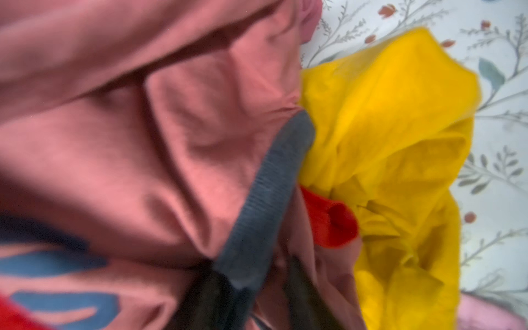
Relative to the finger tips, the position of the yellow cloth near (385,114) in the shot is higher.
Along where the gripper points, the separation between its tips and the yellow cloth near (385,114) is 29 mm.
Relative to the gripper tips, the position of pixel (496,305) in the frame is lower.
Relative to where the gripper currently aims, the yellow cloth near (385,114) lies 66 mm right and 66 mm up.
